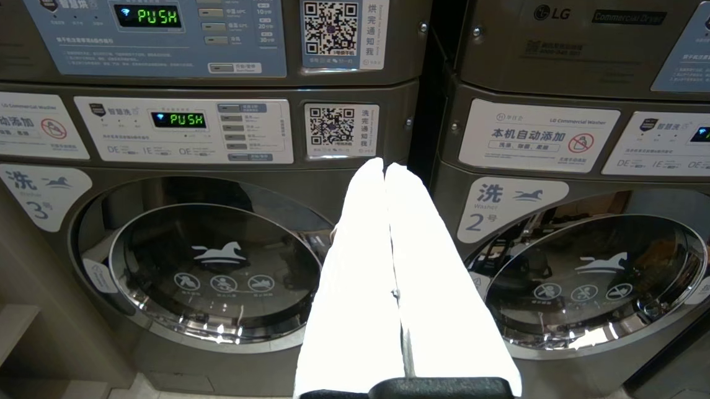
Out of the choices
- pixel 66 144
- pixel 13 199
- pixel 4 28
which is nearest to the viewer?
pixel 4 28

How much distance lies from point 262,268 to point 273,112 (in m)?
0.365

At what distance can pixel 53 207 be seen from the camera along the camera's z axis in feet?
2.213

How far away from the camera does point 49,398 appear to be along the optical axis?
3.682 ft

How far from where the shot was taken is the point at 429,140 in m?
0.663

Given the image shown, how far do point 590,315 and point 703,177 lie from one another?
402 millimetres

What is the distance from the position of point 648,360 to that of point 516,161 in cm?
85.9

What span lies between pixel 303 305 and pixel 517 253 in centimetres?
44.6

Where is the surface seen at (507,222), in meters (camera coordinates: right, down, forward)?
(0.255, 0.038, 0.689)

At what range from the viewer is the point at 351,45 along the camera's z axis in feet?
1.614

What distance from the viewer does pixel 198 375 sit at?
1095mm

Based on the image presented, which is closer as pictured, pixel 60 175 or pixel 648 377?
pixel 60 175

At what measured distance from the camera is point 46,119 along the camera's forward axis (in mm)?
547

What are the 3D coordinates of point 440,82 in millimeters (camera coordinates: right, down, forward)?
(124, -171, 601)

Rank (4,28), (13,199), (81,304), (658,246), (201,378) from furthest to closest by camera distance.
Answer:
(201,378) > (81,304) > (658,246) > (13,199) > (4,28)

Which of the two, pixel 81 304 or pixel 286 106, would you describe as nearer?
pixel 286 106

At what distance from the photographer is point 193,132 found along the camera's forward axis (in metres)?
0.556

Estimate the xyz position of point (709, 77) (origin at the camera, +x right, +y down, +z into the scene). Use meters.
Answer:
(0.433, -0.149, 0.506)

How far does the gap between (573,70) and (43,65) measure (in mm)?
650

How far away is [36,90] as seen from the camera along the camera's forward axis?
51.8 cm

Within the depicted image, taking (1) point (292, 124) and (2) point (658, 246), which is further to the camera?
(2) point (658, 246)

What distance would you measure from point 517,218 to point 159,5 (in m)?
0.593

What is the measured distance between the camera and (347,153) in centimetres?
60.2
